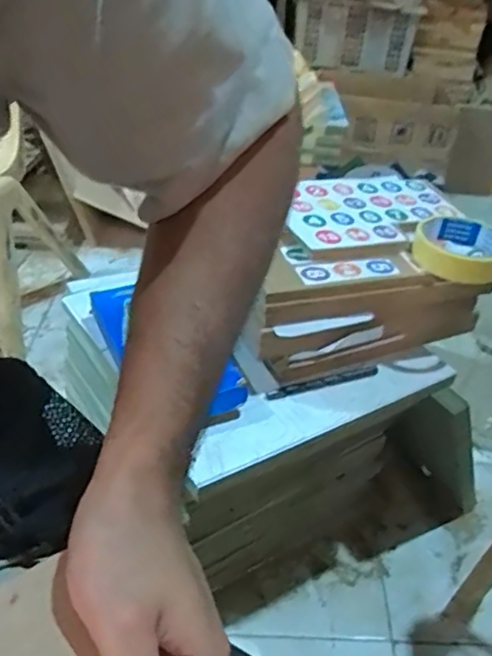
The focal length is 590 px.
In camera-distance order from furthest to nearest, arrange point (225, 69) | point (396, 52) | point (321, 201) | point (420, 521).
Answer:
point (396, 52), point (420, 521), point (321, 201), point (225, 69)

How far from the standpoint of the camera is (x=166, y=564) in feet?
0.728

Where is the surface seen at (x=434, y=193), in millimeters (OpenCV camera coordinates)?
(211, -147, 664)

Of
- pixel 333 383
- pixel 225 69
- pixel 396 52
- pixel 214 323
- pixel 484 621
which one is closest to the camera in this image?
pixel 225 69

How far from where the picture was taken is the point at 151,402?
26.4 centimetres

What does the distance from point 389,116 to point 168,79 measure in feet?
4.754

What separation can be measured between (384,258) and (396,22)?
4.431 ft

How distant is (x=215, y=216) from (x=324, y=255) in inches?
10.61

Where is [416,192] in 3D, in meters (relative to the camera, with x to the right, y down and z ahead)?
(0.194, -0.151, 0.675)

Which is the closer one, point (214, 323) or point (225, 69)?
point (225, 69)

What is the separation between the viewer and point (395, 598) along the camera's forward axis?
740 millimetres

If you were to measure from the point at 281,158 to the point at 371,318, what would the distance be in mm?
258

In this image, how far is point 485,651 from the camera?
27.05 inches

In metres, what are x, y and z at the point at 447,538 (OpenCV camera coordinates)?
(0.292, 0.306, 0.816)

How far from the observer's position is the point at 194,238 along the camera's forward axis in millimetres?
291

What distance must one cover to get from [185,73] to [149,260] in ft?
0.353

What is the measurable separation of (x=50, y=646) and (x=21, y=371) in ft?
0.664

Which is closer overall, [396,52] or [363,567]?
[363,567]

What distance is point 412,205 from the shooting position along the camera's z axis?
0.646 m

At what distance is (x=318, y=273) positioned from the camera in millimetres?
535

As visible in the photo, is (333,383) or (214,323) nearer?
(214,323)

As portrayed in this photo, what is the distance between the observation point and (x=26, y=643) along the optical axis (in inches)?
8.72

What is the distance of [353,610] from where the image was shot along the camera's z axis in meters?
0.727
